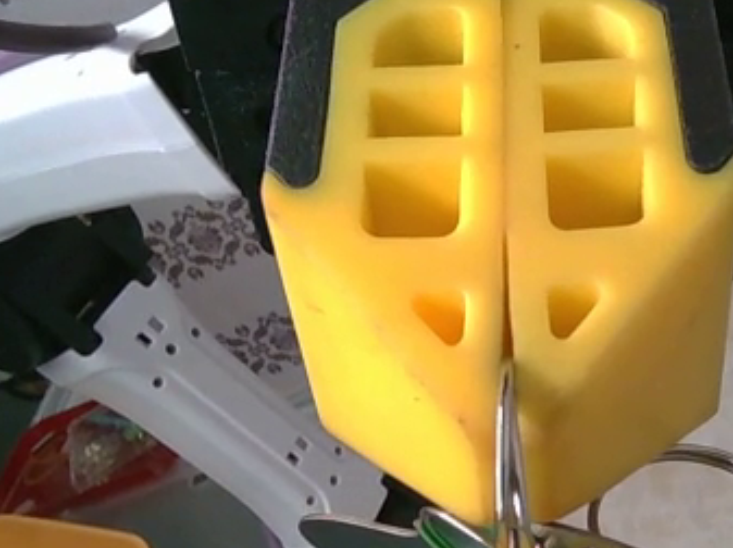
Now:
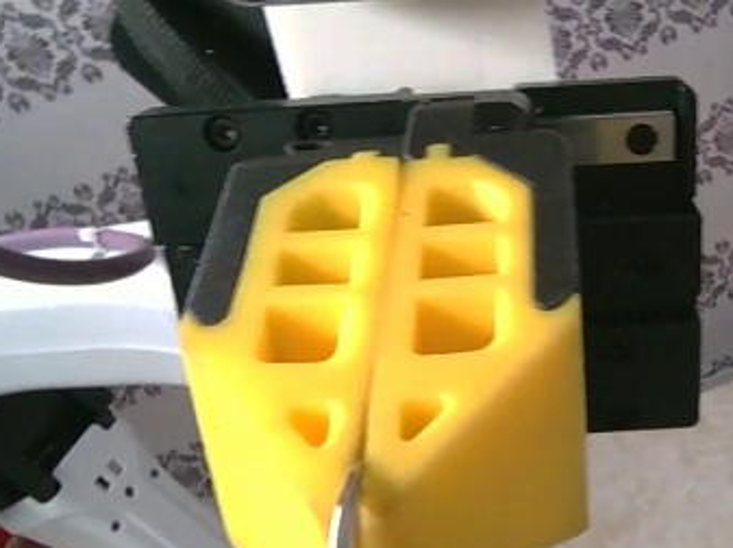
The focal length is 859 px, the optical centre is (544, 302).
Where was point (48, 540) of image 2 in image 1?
[93, 393]
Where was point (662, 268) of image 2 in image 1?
moved
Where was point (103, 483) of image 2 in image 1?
[144, 339]
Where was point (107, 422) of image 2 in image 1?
[147, 279]
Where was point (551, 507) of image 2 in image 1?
moved
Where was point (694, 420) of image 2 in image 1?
moved
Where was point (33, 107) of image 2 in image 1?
out of view
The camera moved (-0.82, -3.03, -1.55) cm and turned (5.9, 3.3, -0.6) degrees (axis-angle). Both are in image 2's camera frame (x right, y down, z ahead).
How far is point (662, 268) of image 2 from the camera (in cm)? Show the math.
Match in image 1: it moved, so can't triangulate
Depth by eye: about 16.2 cm
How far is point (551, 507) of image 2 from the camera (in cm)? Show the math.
Match in image 1: it moved, so can't triangulate
Depth by eye: about 10.9 cm
